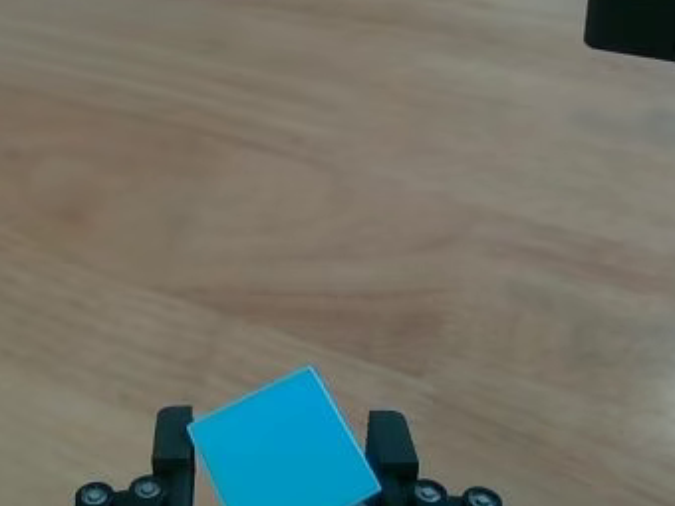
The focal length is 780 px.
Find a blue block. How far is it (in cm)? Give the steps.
Location: (292, 479)
Edge pixels: (221, 503), (353, 437)
Size in pixels = √((353 - 221)² + (503 - 437)²) = 148 px
Actual size ≈ 2.9 cm
Distance = focal length · actual size / size in pixels = 780 · 2.9 / 148 = 15.3 cm
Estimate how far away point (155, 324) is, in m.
0.289
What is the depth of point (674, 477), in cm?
23.6
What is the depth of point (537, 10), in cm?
35.1
